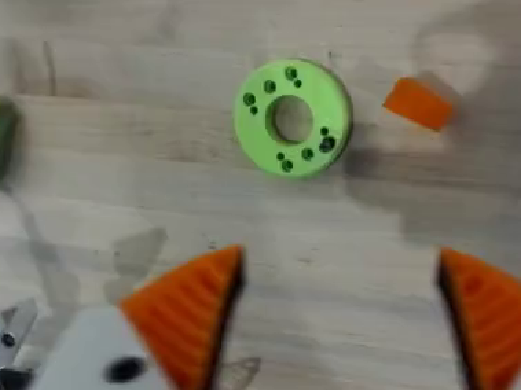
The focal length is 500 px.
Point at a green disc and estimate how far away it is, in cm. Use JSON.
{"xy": [285, 77], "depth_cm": 36.8}
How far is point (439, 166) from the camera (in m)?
0.385
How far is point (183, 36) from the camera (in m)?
0.392
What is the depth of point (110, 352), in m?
0.117
